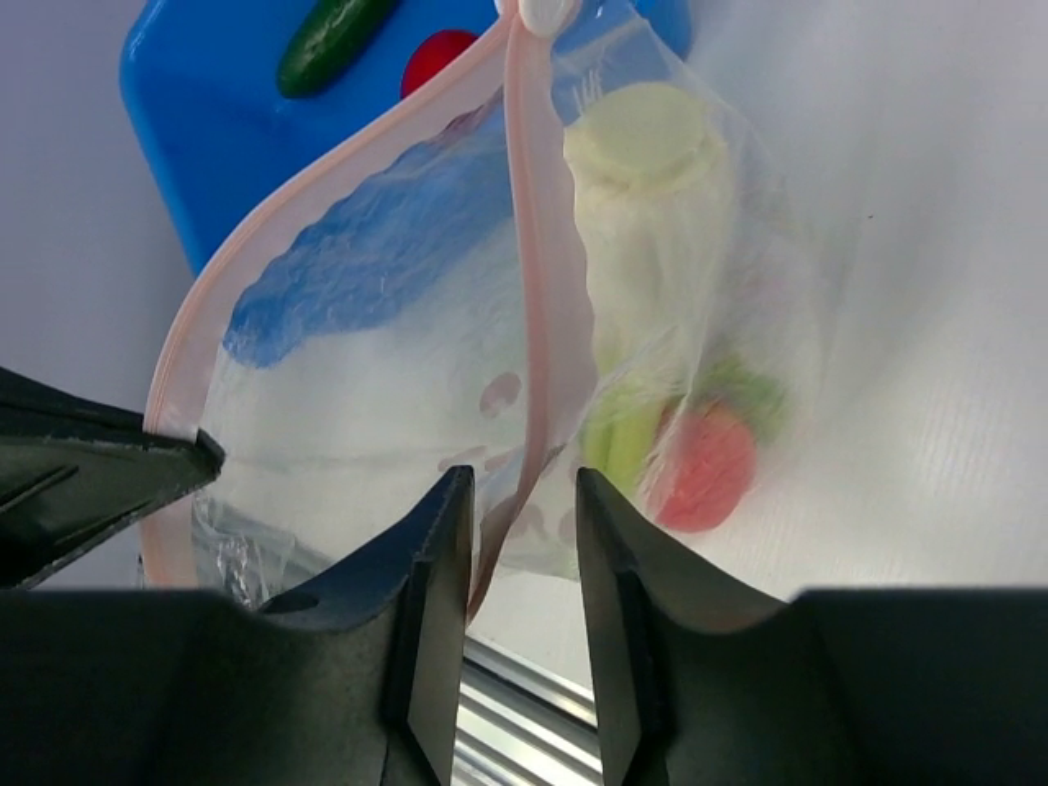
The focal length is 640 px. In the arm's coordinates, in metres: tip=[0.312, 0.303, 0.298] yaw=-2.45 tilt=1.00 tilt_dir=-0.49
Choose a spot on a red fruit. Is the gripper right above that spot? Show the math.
Red fruit: at (711, 457)
Spot straight below the gripper: (764, 439)
Gap right in the image ≈ -0.023 m
Gap up in the image ≈ -0.010 m
Image right, in the arm's axes = (cos(yaw), sin(yaw)) = (cos(-2.45), sin(-2.45)) = (-0.770, -0.638)
Image up, in the arm's axes = (-sin(yaw), cos(yaw)) = (0.638, -0.770)
Move = gap right · image right + gap up · image up = -0.023 · (-0.770, -0.638) + (-0.010) · (0.638, -0.770) = (0.011, 0.022) m
New position = tip + move = (0.312, 0.303) + (0.011, 0.022) = (0.323, 0.325) m
Distance to move = √(0.011² + 0.022²) = 0.025 m
Lined up (within 0.02 m)? 0.025 ≥ 0.02, so no
